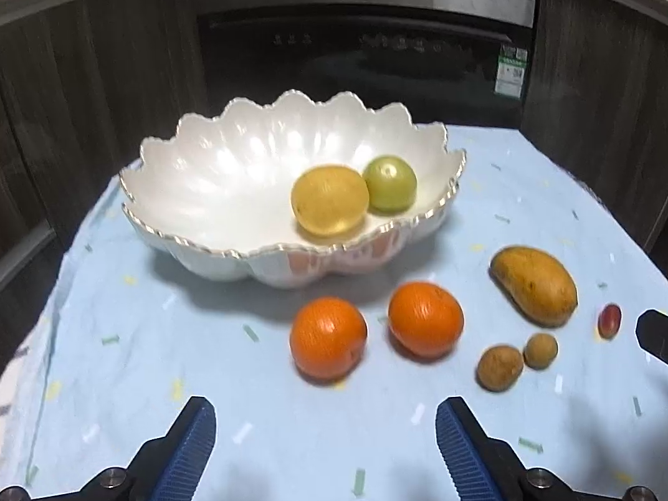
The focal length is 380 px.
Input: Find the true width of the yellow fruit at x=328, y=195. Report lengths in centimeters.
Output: around 5.7 cm
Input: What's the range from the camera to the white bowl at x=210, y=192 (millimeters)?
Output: around 344 mm
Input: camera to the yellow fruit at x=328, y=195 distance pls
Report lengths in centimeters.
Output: around 26.4 cm
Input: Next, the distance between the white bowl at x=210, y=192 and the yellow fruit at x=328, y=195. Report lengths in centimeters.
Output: around 14.0 cm
